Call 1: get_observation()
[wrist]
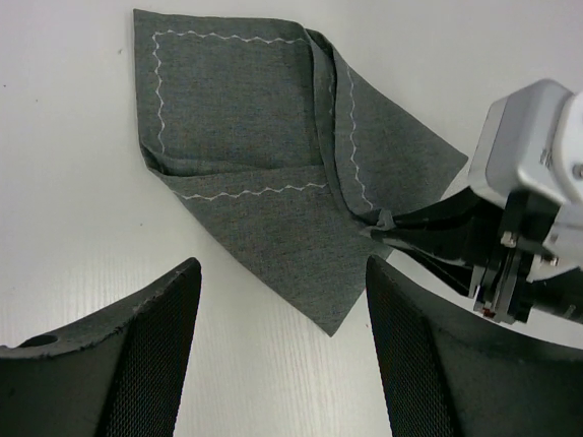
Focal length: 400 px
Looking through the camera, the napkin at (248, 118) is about 392 millimetres away.
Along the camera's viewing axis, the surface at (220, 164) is 361 millimetres out.
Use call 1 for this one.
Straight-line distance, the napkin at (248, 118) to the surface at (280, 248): 132 millimetres.
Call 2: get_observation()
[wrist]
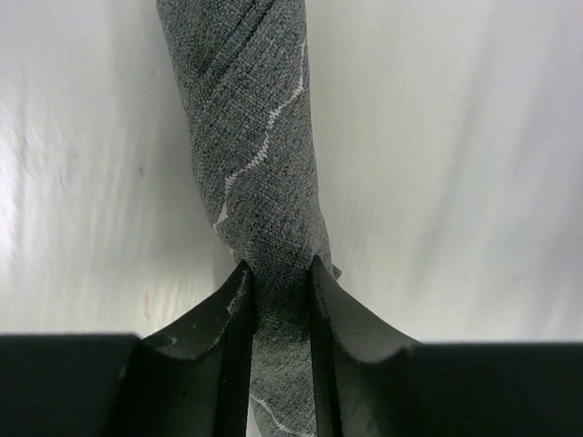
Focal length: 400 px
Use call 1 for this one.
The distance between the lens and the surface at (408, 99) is 447 millimetres.
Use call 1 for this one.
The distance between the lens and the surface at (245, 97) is 395 millimetres.
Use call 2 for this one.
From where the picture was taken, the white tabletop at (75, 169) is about 136 millimetres away.
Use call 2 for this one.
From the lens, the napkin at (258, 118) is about 117 millimetres away.
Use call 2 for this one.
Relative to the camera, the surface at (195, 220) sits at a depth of 158 millimetres.
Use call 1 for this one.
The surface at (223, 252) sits 371 millimetres from the camera.
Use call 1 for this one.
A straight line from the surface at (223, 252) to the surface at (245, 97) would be 156 millimetres long.
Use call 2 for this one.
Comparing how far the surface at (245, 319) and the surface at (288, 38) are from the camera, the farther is the surface at (288, 38).
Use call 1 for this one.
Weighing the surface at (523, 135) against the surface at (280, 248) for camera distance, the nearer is the surface at (523, 135).
